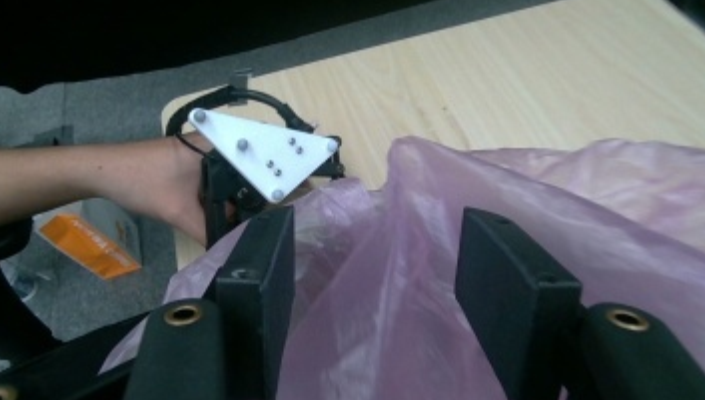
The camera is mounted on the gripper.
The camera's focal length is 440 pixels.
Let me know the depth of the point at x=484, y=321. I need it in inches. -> roughly 3.6 in
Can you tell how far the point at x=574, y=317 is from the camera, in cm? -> roughly 7.3 cm
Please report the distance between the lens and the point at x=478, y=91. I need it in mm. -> roughly 461 mm
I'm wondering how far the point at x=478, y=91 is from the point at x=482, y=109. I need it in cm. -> roughly 2.5 cm
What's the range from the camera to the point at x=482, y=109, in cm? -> roughly 44.9 cm
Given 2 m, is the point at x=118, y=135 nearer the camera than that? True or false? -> true
